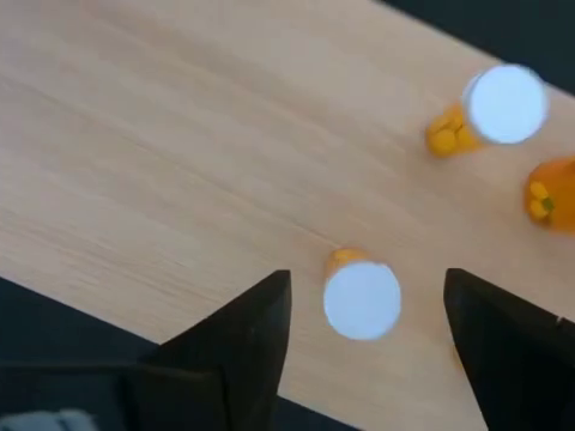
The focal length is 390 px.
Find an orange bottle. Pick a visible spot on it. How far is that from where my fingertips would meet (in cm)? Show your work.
Where the fingertips would meet: pixel (368, 283), depth ≈ 10.9 cm
Orange bottle: pixel (362, 297), depth ≈ 12.9 cm
Forward = object depth - fingertip depth = 12.9 - 10.9 = 2.0 cm
Right of the fingertips ≈ 0.0 cm
Down from the fingertips ≈ 0.8 cm
Distance = sqrt(forward^2 + right^2 + down^2) = sqrt(2.0^2 + 0.0^2 + 0.8^2) = 2.2 cm
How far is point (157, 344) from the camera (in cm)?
19.0
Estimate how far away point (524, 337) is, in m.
0.069
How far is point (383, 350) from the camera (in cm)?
19.2
